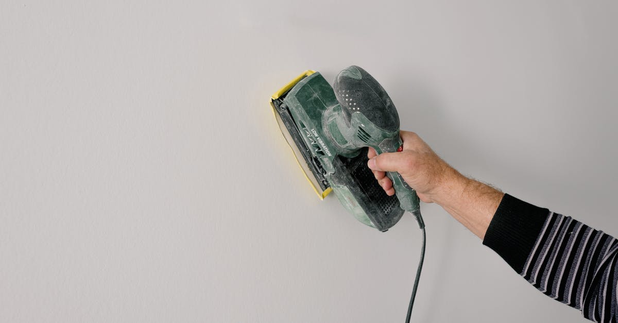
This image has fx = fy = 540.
Query: I'd like the distance from the camera to the sander handle @ x=398, y=180. (in cm)
Result: 79.9 centimetres
Query: If I drew a straight line from the sander handle @ x=398, y=180 to the black cuff @ x=515, y=230, how long would it be? (in cm)
Result: 17.5 centimetres
Query: Is the black cuff @ x=515, y=230's width bigger than 6 centimetres? True or false?
Result: true
